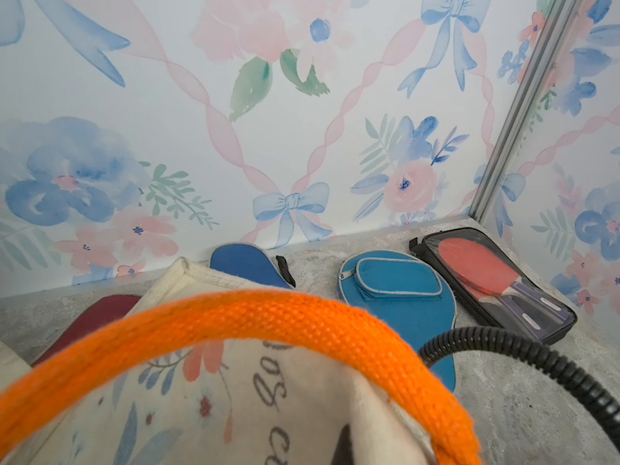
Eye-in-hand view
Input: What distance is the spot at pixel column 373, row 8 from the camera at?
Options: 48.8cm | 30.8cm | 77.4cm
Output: 48.8cm
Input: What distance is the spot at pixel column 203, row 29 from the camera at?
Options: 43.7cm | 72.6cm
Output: 43.7cm
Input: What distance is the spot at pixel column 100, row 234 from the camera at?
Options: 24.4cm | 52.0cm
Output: 52.0cm
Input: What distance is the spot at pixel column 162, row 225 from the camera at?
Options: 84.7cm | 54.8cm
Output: 54.8cm
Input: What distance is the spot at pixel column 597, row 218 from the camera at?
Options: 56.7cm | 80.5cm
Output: 56.7cm
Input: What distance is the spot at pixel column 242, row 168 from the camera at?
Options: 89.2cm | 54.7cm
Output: 54.7cm
